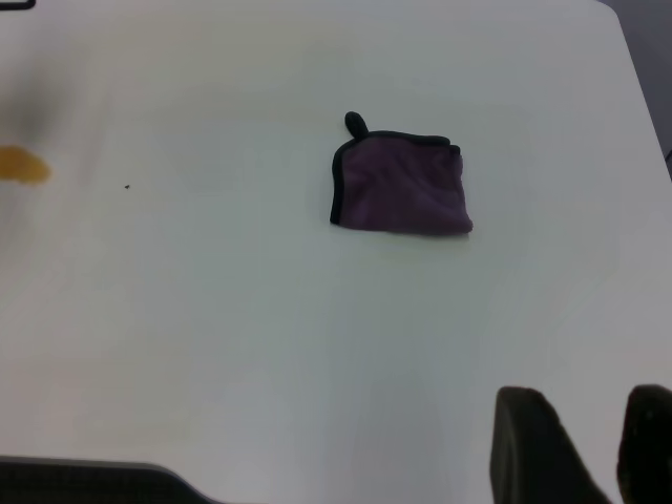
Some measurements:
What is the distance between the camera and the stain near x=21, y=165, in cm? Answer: Roughly 59.1 cm.
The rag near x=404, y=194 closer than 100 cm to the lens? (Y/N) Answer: Y.
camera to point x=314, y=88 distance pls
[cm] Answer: Roughly 66.9 cm.
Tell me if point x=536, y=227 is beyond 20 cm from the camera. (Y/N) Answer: Y.
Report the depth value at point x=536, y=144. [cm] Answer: Roughly 64.8 cm.
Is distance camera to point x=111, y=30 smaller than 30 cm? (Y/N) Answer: N.
